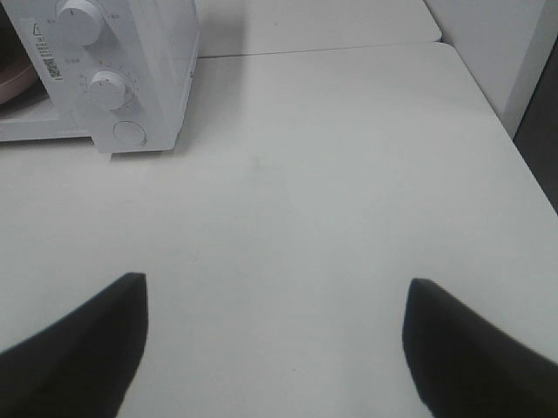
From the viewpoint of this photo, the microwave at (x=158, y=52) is 47.7 cm away.
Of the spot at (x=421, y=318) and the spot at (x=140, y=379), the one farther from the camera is the spot at (x=140, y=379).
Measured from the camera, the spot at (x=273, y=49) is 70.3 cm away.
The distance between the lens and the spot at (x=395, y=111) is 57.0 cm.
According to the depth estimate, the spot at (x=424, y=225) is 43.9 cm from the camera.
